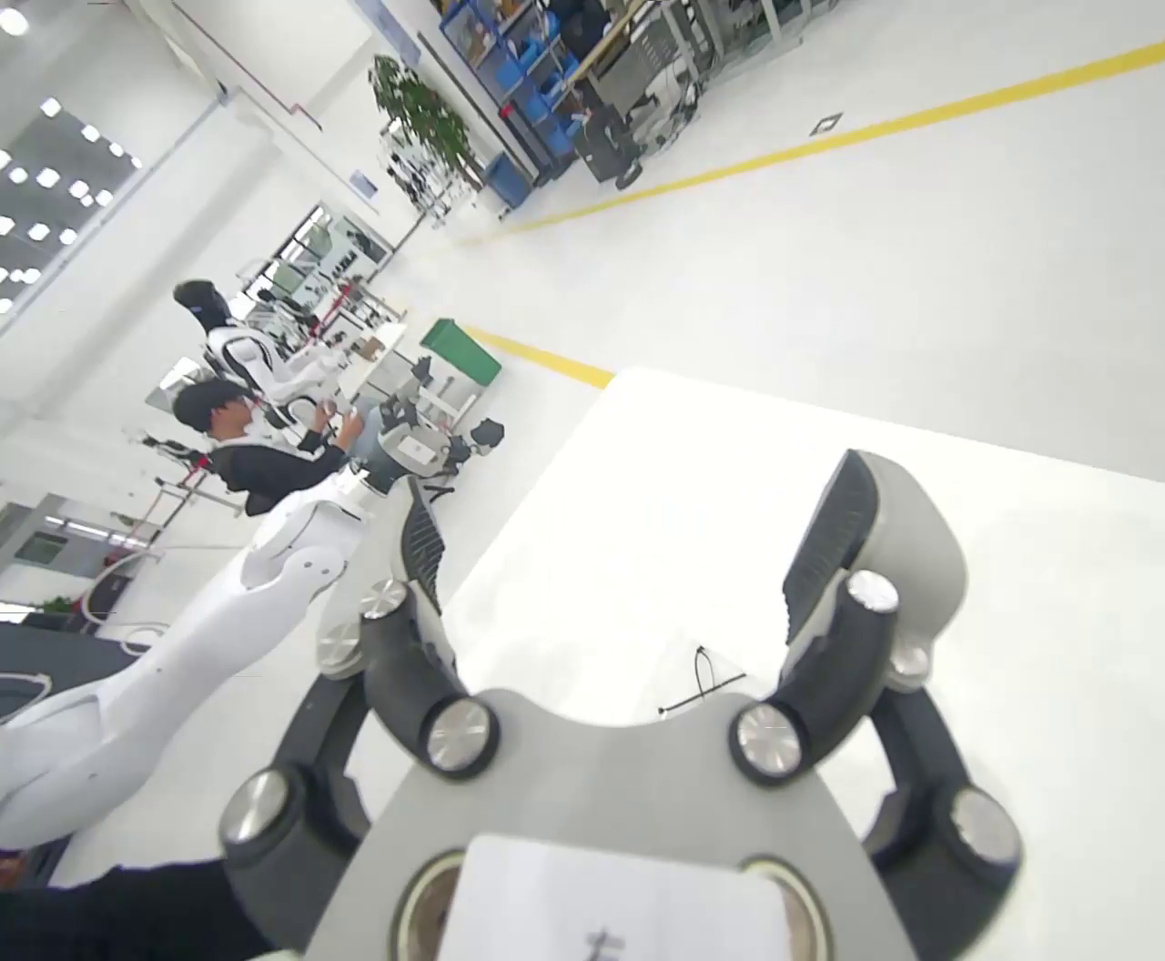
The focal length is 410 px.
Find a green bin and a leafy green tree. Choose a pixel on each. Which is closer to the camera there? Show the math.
Green bin: at (460, 353), depth: about 268.8 cm
Leafy green tree: at (426, 117), depth: about 432.9 cm
Comparison: 268.8 < 432.9
Answer: green bin
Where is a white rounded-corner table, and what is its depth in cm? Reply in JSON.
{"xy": [729, 440], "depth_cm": 53.5}
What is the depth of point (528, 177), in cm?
469.0
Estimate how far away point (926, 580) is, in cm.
7.9
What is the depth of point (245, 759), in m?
2.22
